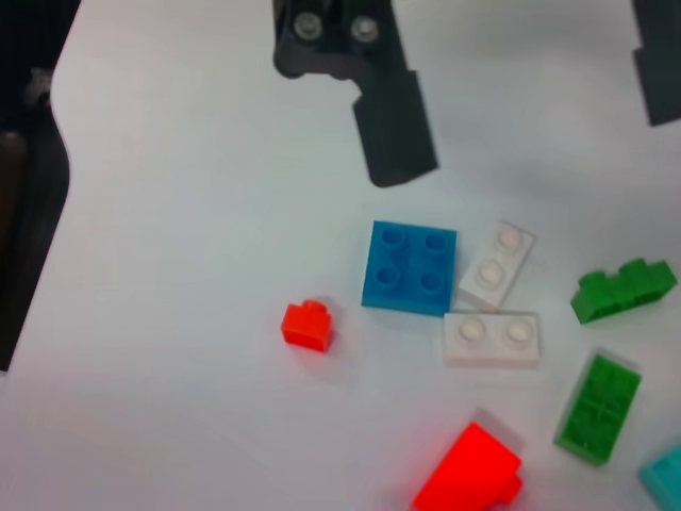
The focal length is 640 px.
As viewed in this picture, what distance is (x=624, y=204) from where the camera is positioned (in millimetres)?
250

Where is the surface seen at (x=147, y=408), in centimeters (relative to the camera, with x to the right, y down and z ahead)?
(-6.8, 5.1, 22.2)

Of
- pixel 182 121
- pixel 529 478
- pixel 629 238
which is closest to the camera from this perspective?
pixel 529 478

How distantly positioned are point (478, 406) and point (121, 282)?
0.137 m

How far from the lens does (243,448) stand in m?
0.215

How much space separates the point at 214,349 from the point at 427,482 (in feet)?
0.285

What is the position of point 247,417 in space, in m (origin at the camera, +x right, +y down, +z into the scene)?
(-0.034, 0.054, 0.220)

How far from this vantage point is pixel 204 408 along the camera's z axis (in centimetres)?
22.1

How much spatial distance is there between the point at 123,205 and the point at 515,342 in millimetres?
158

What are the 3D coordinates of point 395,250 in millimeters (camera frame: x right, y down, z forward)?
(17, -3, 232)

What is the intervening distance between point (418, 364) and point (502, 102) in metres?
0.120

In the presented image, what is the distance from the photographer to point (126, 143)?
0.887 ft

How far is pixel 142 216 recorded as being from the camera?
10.03 inches

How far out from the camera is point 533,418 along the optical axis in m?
0.216

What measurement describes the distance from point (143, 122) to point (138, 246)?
5.9cm

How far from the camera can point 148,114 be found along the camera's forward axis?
10.88 inches

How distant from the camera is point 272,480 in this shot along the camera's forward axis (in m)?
0.211

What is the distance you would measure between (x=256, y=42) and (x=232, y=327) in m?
0.136

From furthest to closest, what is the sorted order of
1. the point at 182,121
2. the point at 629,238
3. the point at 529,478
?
the point at 182,121 → the point at 629,238 → the point at 529,478

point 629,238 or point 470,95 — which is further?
point 470,95

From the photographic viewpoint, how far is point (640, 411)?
0.216 metres

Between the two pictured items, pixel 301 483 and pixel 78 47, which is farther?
pixel 78 47

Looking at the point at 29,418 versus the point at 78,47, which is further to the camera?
the point at 78,47
